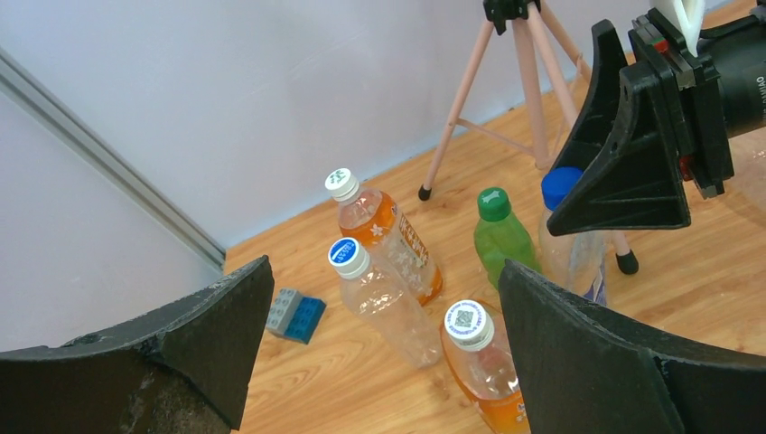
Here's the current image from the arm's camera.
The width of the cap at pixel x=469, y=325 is 3 cm.
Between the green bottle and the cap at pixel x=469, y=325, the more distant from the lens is the green bottle.
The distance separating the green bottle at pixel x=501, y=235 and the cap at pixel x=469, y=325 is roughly 16 cm.
